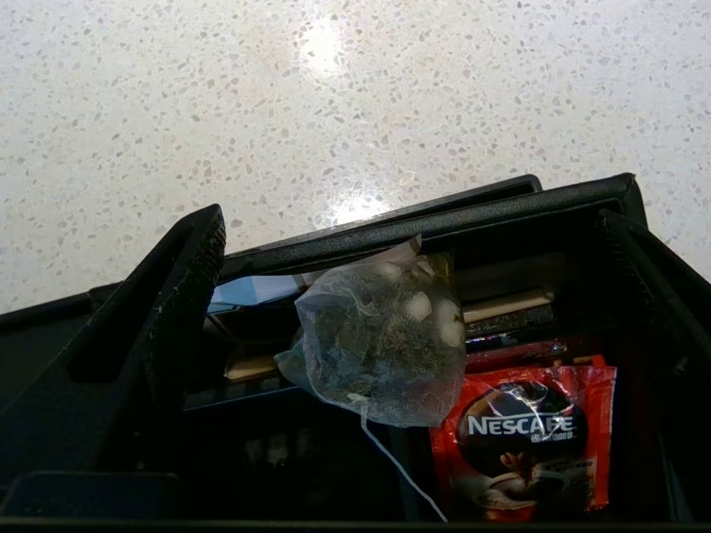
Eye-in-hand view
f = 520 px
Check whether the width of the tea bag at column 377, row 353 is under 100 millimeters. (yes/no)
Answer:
Yes.
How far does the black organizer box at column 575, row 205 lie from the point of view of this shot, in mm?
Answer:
146
